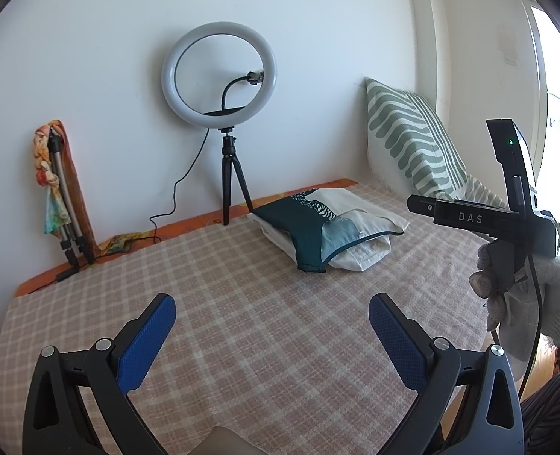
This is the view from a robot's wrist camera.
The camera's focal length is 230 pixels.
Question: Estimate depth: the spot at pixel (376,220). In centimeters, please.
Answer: 45.1 cm from the camera.

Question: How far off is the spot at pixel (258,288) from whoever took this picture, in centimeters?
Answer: It's roughly 35.7 cm from the lens.

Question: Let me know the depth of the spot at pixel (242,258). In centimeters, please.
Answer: I'd estimate 42.1 cm.

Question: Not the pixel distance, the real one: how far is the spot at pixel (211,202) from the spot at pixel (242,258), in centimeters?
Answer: It's about 24.0 cm.

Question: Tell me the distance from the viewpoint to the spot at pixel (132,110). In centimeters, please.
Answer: The camera is 37.5 cm from the spot at pixel (132,110).

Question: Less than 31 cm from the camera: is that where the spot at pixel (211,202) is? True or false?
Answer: False

